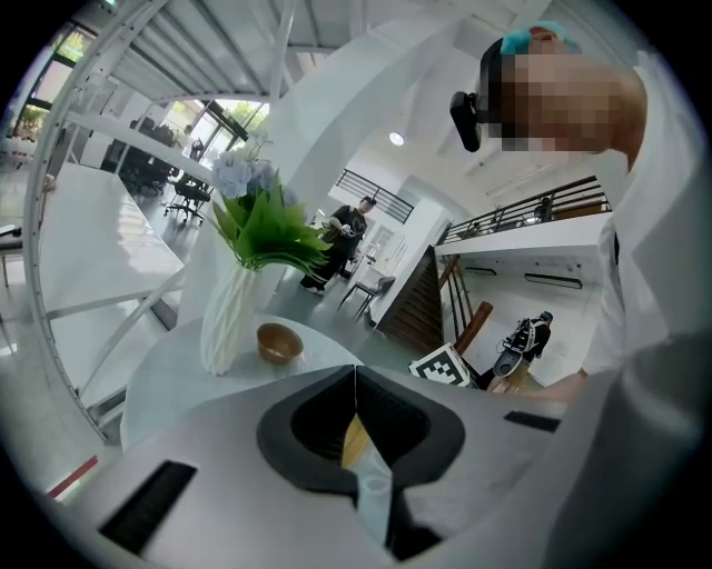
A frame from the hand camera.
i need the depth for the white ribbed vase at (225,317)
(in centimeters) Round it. About 20 centimeters
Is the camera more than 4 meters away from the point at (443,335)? No
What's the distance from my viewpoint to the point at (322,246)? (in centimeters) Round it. About 23 centimeters
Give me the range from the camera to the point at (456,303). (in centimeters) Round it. About 329 centimeters
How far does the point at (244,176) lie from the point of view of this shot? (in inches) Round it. About 6 inches
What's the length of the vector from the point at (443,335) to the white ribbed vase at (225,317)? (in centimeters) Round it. About 352 centimeters
